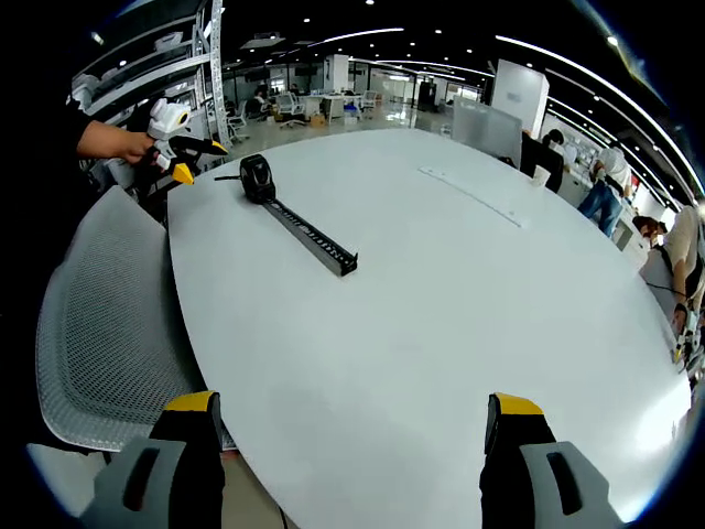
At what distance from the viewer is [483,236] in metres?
0.335

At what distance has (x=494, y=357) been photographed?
0.671 feet

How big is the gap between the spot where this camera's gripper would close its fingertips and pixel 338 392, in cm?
7.2

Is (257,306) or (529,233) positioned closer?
(257,306)

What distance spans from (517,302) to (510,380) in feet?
0.353

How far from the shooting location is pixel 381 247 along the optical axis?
1.010ft

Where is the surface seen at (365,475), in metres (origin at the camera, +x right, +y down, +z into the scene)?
(0.009, 0.154, 0.138)

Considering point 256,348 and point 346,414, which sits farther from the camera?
point 256,348

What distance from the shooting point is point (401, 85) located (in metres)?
3.802

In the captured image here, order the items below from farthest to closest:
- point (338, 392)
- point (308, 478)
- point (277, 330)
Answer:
1. point (277, 330)
2. point (338, 392)
3. point (308, 478)

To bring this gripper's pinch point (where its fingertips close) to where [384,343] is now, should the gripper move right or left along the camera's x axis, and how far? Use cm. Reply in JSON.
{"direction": "right", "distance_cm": 2.6}

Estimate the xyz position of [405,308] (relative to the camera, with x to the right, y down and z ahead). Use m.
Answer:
(0.056, 0.029, 0.246)

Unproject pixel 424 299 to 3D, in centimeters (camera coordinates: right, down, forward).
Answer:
(7.9, 2.0, 25.4)

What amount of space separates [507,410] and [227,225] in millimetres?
417

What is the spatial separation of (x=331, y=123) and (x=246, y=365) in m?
4.637

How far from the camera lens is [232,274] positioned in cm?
27.1

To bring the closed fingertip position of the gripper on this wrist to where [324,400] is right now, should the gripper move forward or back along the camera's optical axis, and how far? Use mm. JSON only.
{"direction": "forward", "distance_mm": 56}

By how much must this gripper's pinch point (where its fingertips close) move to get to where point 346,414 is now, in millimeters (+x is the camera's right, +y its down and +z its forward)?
(-10, 50, 48)

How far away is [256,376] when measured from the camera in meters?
0.192

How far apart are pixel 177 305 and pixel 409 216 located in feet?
1.269

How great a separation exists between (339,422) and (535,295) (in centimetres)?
29.3

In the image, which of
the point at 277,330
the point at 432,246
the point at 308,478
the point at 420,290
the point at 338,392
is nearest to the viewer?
the point at 308,478

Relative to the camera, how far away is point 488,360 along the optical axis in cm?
20.3

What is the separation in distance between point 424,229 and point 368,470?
31.6 cm

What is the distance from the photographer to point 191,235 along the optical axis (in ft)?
1.085

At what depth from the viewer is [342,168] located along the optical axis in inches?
19.18

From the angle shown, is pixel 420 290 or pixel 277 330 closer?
pixel 277 330
